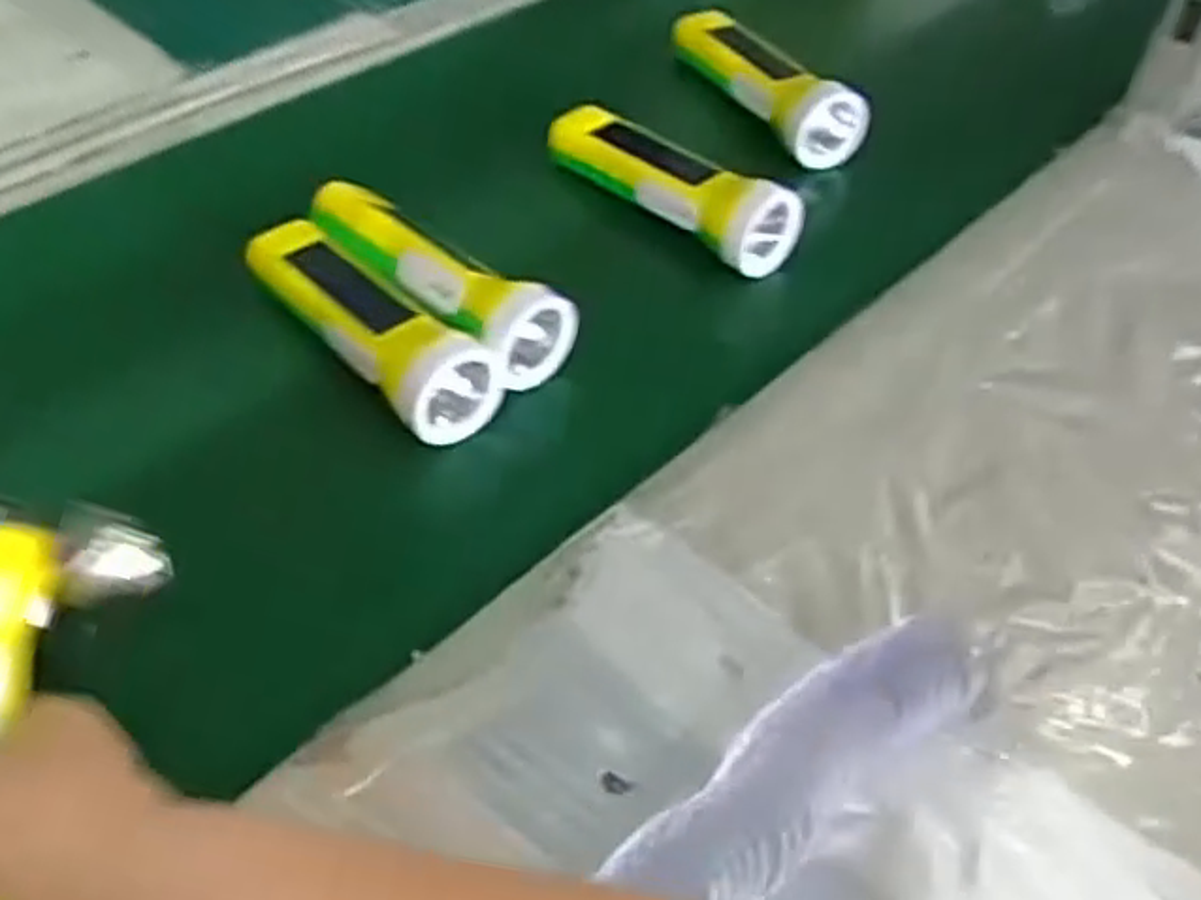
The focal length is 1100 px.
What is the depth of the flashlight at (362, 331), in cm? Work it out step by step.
Endpoints: (278, 224), (483, 428)
True span ≈ 15.2 cm
Span in the image = √((483 - 278)² + (428 - 224)²) = 289 px
Depth = focal length × true span / span in the image = 1100 × 15.2 / 289 = 57.9 cm
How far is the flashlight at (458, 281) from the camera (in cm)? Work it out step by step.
Endpoints: (330, 180), (557, 372)
True span ≈ 16.2 cm
Span in the image = √((557 - 330)² + (372 - 180)²) = 297 px
Depth = focal length × true span / span in the image = 1100 × 16.2 / 297 = 60.0 cm
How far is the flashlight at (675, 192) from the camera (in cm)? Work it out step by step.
Endpoints: (550, 124), (795, 247)
True span ≈ 16.9 cm
Span in the image = √((795 - 550)² + (247 - 124)²) = 274 px
Depth = focal length × true span / span in the image = 1100 × 16.9 / 274 = 67.8 cm
